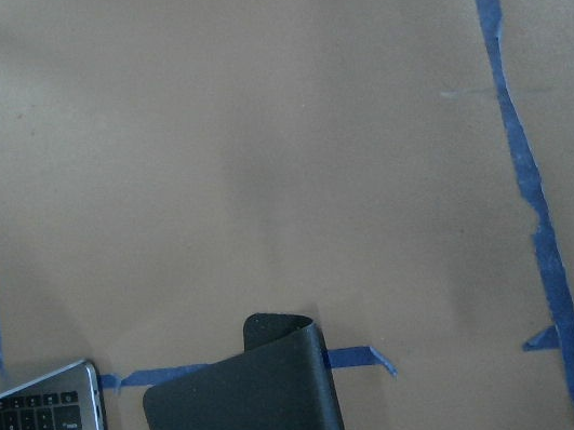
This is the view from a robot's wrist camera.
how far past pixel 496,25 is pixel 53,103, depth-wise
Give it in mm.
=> 145 mm.
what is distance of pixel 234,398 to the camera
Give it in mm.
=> 286 mm.
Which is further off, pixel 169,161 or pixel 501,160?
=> Pixel 169,161.
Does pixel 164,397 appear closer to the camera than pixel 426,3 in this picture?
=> No.
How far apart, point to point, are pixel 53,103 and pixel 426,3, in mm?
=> 274 mm.
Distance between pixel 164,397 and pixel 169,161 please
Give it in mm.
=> 147 mm.
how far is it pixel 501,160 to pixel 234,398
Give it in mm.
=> 191 mm.
